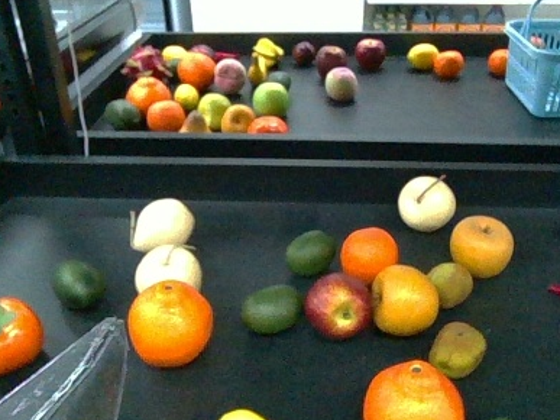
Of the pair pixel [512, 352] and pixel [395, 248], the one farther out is pixel [395, 248].
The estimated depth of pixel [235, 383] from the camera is 25.8 in.
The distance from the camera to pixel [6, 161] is 40.9 in.
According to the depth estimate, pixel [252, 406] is 24.7 in from the camera.
